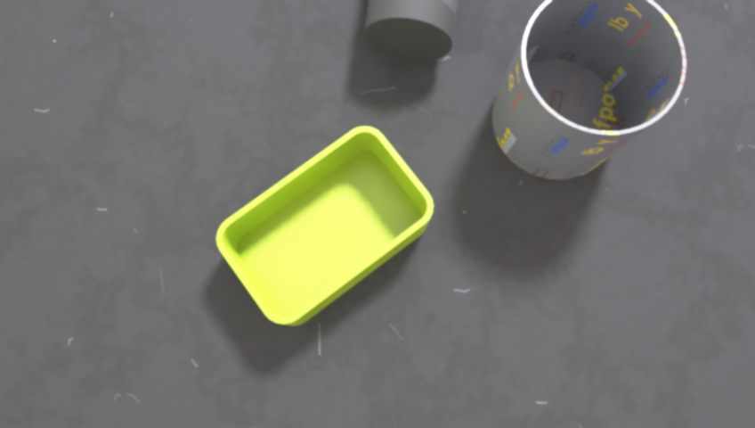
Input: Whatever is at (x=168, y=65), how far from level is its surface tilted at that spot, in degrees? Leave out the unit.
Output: 0
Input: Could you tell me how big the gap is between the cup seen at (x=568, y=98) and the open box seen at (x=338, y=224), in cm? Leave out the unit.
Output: 5.6
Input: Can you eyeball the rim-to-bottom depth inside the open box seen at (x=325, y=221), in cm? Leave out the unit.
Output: 3.3
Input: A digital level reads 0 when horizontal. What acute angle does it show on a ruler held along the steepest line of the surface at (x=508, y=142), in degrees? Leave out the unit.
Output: 89
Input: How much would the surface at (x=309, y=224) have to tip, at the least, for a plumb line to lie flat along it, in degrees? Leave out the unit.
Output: 90
